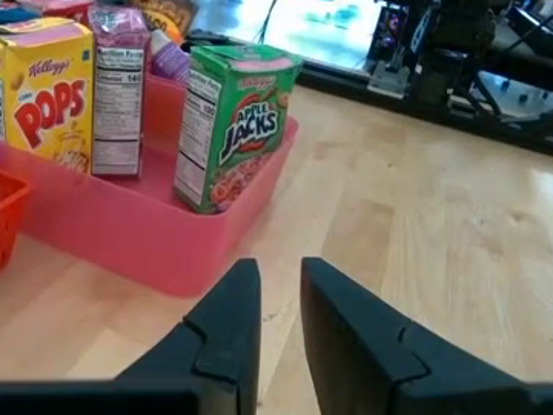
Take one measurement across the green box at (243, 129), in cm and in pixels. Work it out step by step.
Actual size ≈ 7.9 cm
Edges: (183, 122), (282, 135)
Size in the image = √((282 - 183)² + (135 - 122)²) = 100 px
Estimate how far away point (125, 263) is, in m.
0.306
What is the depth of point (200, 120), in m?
0.352
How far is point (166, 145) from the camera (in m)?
0.471
